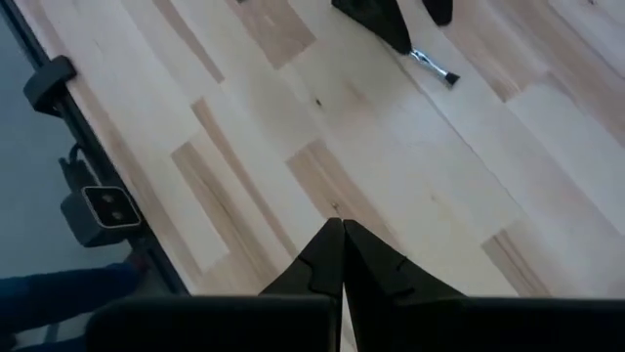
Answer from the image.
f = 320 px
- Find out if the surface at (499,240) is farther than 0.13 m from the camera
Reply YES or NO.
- YES.
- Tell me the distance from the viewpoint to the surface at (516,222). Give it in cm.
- 25.0 cm.
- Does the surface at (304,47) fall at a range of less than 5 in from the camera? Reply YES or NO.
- NO.
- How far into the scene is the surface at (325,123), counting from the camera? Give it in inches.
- 11.2 in.
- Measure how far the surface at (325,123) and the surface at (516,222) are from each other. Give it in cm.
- 17.5 cm.
